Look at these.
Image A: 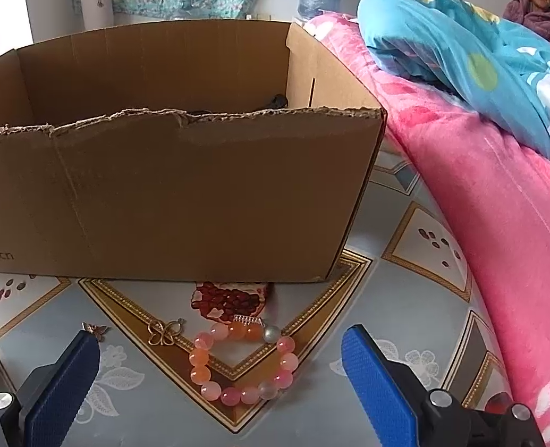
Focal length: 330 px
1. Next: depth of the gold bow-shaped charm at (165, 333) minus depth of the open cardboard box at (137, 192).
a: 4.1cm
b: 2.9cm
b
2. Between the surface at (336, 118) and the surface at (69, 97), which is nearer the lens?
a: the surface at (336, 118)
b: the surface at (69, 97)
a
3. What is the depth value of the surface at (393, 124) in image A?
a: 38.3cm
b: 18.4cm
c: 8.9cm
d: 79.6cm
a
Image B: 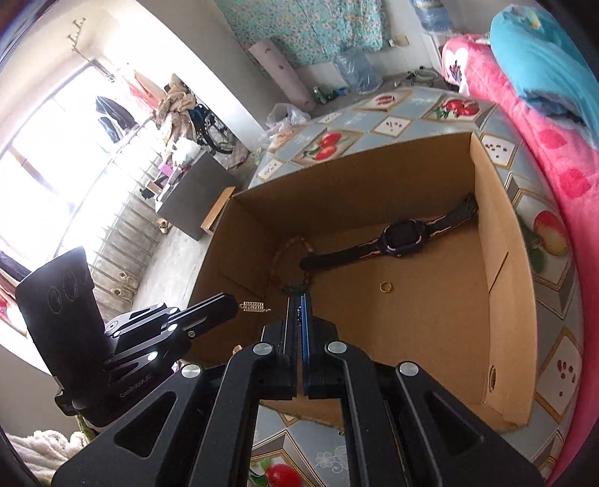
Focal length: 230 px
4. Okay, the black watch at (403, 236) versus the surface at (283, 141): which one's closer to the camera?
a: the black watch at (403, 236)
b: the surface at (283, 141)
a
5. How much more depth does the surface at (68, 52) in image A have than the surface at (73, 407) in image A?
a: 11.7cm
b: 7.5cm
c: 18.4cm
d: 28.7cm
c
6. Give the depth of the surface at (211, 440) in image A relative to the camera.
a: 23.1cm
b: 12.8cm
b
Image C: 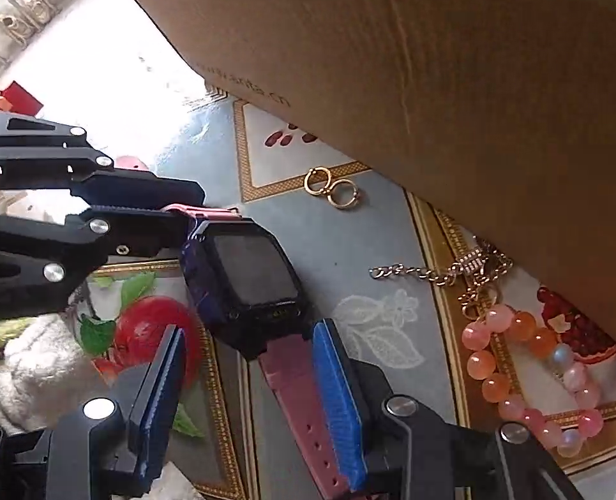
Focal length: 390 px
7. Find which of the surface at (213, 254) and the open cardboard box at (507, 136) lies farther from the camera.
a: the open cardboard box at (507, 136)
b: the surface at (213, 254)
b
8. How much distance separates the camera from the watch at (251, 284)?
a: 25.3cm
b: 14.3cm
b
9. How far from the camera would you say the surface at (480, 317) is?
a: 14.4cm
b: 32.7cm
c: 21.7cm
a
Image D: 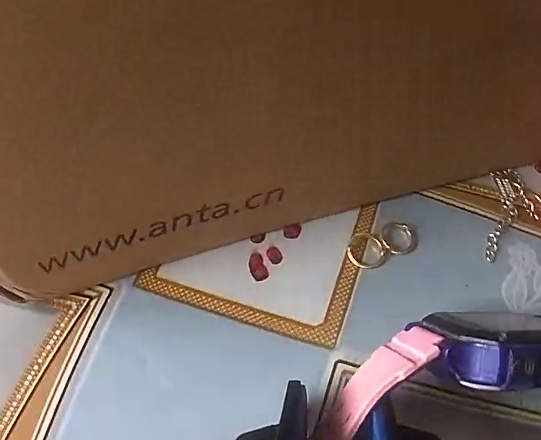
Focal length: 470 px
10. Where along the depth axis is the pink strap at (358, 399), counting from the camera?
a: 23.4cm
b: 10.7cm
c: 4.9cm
b
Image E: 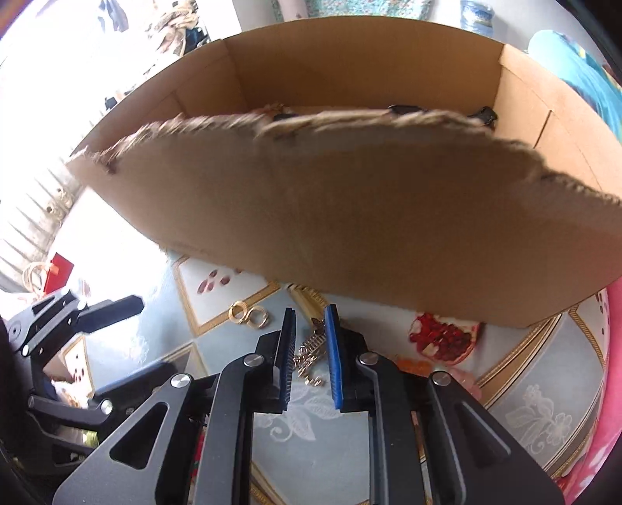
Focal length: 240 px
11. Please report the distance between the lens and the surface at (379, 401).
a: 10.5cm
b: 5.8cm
b
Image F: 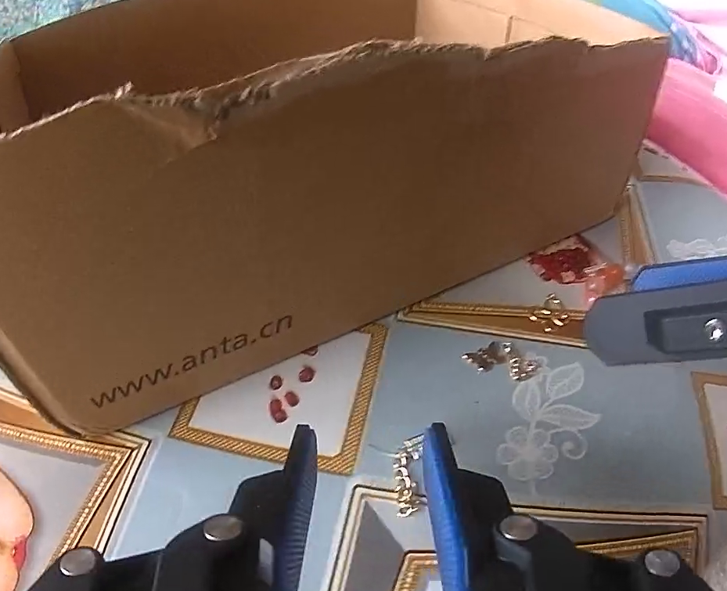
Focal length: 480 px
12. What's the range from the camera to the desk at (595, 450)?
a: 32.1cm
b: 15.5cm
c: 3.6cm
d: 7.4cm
b
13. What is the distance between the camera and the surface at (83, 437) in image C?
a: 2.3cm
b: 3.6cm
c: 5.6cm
c
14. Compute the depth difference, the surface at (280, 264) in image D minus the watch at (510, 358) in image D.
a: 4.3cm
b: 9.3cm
a
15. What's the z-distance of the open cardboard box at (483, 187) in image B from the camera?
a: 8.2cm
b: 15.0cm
b
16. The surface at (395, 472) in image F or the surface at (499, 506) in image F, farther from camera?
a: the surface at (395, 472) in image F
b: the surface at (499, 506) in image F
a
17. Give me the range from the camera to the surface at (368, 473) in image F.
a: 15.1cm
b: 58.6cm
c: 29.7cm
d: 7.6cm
a
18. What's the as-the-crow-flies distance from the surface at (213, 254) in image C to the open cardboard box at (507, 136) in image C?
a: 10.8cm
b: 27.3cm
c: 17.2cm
a
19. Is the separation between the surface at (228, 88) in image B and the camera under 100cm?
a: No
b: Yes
a
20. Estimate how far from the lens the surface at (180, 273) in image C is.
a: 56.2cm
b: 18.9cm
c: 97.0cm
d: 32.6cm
b
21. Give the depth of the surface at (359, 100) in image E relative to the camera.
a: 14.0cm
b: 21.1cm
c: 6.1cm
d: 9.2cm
b
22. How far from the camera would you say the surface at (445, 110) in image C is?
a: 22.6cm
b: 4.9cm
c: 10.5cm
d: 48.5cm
c
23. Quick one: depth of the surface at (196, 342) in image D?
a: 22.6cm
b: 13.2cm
b
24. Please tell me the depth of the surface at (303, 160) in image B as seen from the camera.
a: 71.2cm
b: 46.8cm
b
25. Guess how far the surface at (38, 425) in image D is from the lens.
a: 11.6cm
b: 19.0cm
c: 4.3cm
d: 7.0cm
a
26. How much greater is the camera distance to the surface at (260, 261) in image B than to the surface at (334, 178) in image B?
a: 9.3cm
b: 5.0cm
a
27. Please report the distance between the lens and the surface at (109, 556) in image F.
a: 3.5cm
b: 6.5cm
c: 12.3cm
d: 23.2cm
c
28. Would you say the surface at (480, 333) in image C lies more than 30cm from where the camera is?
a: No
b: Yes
a
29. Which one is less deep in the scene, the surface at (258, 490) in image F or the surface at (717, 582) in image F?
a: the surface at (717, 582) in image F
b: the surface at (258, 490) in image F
b
